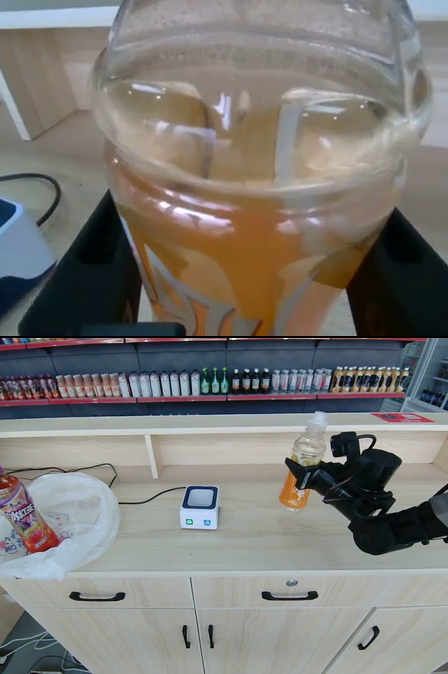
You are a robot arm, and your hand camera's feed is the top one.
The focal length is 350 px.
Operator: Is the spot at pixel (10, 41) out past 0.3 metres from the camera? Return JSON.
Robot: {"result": true}
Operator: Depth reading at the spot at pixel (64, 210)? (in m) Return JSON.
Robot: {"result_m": 0.351}
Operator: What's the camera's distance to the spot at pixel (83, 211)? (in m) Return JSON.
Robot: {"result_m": 0.348}
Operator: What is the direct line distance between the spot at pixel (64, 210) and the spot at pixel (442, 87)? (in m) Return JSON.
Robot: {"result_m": 0.381}
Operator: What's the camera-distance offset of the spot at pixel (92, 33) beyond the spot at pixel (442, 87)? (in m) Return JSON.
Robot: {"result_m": 0.154}
